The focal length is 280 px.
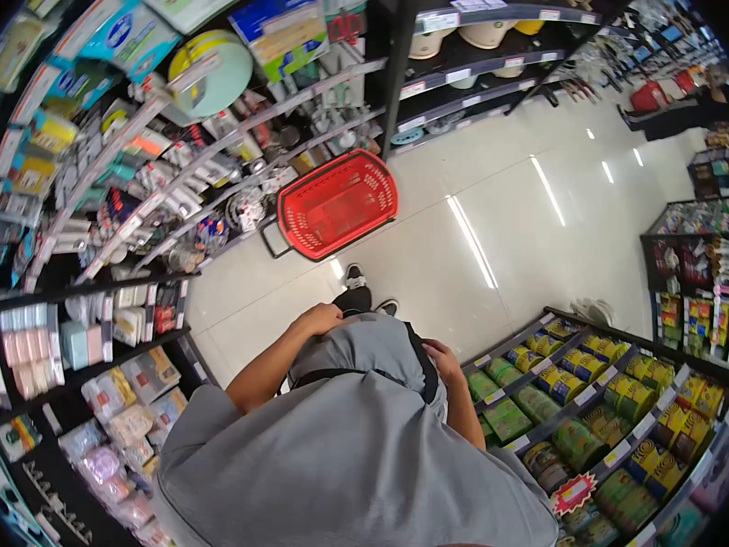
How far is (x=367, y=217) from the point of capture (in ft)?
4.516

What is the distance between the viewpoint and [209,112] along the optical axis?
0.504 meters

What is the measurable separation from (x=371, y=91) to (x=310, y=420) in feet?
2.784

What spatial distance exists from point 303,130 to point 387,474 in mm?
1317

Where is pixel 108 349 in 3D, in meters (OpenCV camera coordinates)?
(-0.975, 0.293, 0.701)

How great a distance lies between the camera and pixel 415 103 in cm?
106.3

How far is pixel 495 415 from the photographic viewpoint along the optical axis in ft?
2.966

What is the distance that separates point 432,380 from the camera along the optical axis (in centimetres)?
48.9

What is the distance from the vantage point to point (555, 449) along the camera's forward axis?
0.611 meters

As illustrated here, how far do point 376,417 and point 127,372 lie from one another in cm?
122.2

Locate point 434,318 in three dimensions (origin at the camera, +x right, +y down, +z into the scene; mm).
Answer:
(399, 255, 1557)

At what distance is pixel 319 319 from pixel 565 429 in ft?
2.887

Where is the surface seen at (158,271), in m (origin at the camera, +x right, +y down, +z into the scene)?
(-0.951, -0.008, 1.039)

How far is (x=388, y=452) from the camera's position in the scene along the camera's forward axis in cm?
21.7

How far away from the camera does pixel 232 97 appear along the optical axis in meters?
0.483

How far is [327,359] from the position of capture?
1.594 ft

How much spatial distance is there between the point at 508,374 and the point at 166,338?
5.719ft
